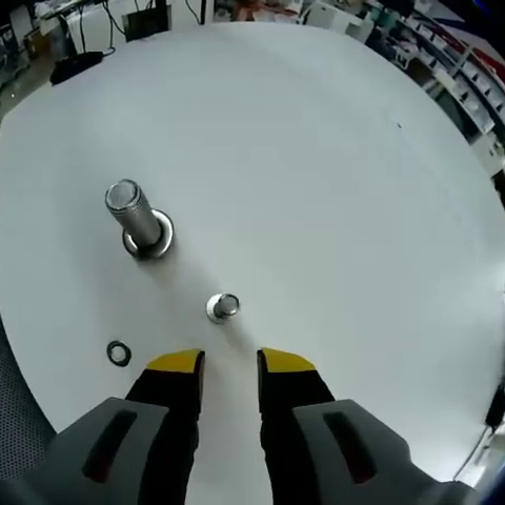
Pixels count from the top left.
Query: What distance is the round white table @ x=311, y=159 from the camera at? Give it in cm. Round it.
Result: 19 centimeters
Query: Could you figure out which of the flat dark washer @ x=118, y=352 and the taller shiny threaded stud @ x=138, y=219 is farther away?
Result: The flat dark washer
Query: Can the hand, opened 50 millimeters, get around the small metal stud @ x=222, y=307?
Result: Yep
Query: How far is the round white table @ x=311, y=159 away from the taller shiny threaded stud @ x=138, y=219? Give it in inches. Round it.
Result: 7 inches
